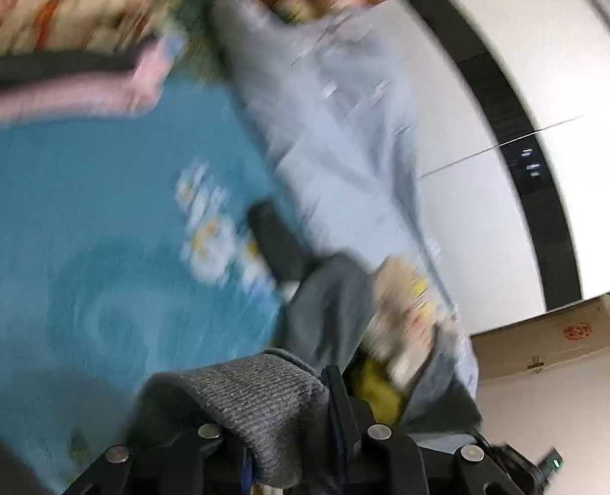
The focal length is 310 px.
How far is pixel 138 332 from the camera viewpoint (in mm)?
289

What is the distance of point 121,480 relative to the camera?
4.5 cm

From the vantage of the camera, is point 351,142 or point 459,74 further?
point 459,74

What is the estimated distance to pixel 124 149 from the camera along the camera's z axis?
358mm

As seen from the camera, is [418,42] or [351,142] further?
[418,42]

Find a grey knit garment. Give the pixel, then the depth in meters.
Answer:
[255,405], 0.081 meters

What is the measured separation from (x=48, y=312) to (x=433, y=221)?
174.8cm

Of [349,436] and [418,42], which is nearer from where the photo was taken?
[349,436]

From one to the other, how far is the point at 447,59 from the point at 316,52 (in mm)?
947

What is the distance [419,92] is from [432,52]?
9.84 inches

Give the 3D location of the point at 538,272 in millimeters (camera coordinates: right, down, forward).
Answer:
(1389, 95, 1441)

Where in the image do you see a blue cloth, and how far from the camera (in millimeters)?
[49,219], 246 millimeters

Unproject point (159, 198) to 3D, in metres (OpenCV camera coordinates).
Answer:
(-0.195, -0.071, 0.380)

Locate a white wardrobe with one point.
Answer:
(561,89)

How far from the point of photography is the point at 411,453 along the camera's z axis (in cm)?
6.1

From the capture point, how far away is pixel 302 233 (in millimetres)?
595

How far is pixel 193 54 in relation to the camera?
560 millimetres

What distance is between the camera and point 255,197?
0.538 m

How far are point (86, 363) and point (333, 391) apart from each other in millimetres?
266

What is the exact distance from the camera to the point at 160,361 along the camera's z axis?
29.5 cm
